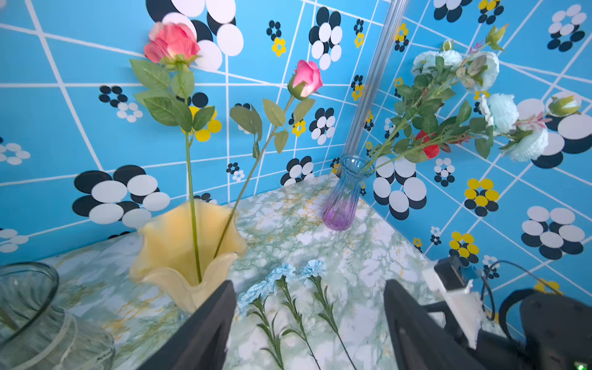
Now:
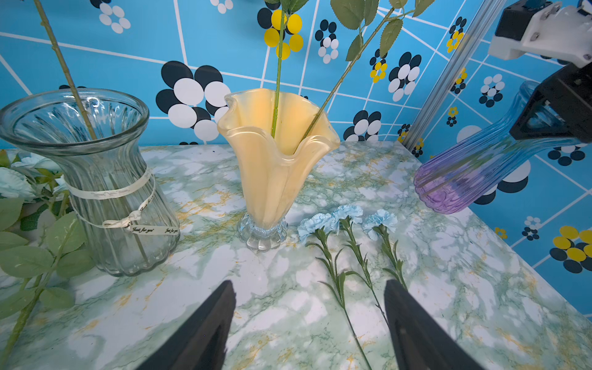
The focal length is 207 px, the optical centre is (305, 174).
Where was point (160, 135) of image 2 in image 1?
[83, 237]
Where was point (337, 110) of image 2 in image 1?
[270, 164]
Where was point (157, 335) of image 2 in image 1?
out of view
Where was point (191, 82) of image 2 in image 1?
[110, 183]
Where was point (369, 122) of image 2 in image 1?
[302, 165]
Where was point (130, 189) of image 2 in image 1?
[47, 351]
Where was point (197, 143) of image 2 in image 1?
[129, 232]
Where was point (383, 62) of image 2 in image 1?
[301, 120]
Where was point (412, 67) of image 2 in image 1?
[327, 117]
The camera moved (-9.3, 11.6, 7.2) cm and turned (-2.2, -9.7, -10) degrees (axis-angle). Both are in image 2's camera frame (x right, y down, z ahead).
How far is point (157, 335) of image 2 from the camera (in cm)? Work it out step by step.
Same point in image 1: out of view, so can't triangulate
Estimated depth ≈ 25.5 cm
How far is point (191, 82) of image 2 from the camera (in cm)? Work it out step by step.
Same point in image 1: (110, 183)
Lens distortion: small, but non-square pixels can throw off triangulation
Estimated depth ≈ 43.7 cm
